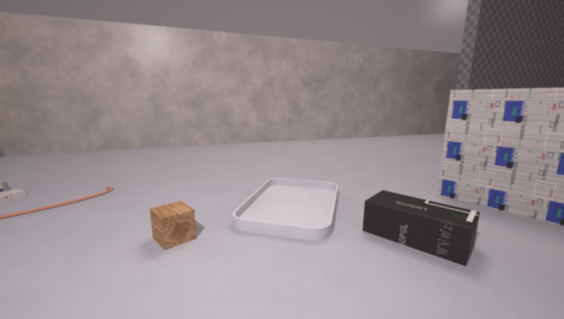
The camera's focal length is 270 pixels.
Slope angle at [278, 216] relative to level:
0°
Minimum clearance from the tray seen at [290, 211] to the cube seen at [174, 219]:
5.0cm
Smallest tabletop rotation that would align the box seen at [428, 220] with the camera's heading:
48°
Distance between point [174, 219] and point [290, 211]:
16.4cm
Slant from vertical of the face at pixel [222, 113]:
0°
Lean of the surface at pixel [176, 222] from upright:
0°
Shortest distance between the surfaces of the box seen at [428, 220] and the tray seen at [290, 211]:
3.8cm
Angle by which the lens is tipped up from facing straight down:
78°
